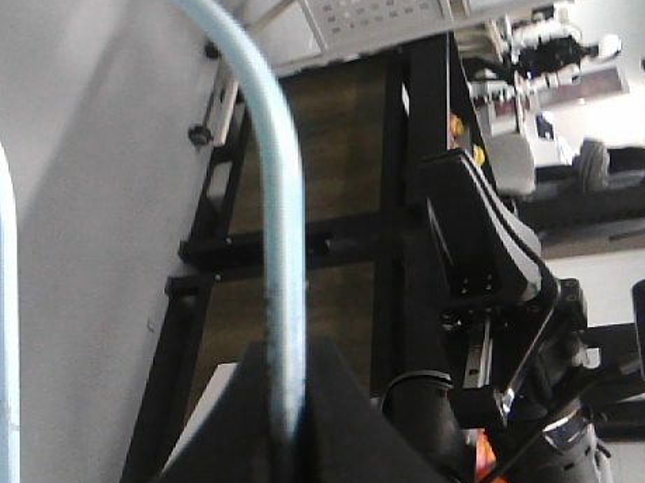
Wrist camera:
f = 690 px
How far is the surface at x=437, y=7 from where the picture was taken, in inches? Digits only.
74.7
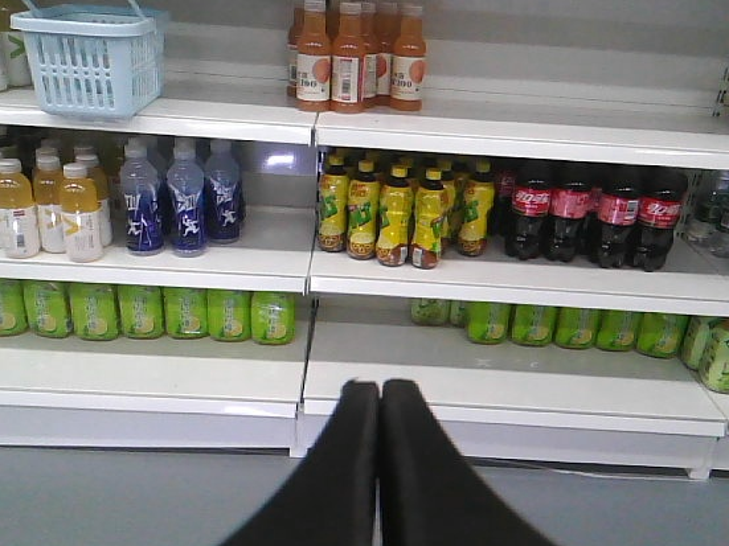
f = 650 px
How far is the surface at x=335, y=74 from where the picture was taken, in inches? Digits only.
45.3
